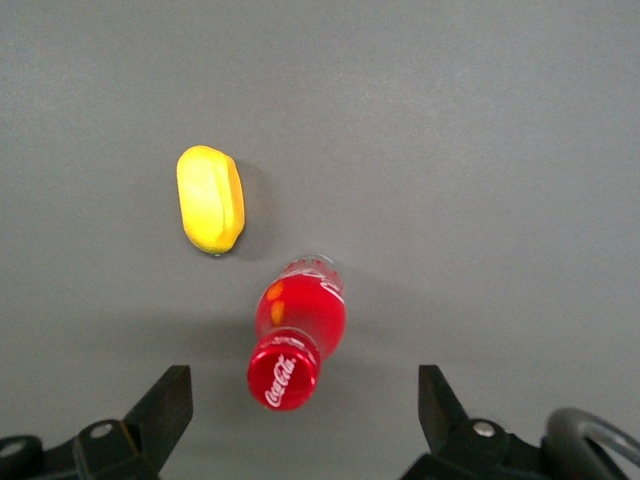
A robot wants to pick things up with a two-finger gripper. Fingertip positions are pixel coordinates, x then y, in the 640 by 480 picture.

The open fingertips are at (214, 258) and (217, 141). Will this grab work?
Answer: Yes

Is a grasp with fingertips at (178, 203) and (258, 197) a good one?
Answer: Yes

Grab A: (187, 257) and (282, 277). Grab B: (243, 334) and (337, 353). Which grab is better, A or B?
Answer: B

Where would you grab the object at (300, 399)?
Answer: [[235, 332], [344, 358]]

